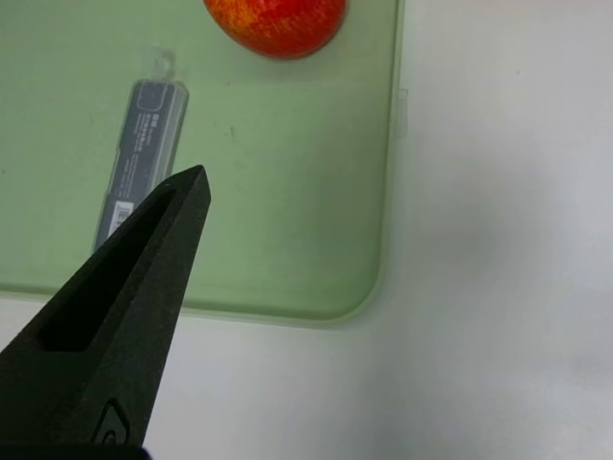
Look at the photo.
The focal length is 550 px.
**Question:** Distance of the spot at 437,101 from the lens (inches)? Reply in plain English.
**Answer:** From the viewpoint of this photo, the spot at 437,101 is 12.3 inches away.

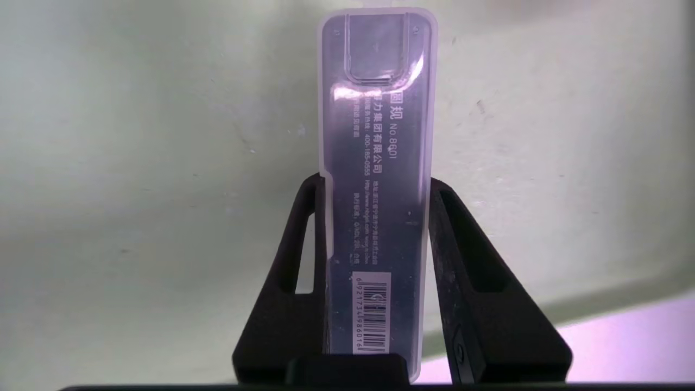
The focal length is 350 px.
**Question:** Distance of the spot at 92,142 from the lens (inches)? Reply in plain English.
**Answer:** From the viewpoint of this photo, the spot at 92,142 is 6.3 inches away.

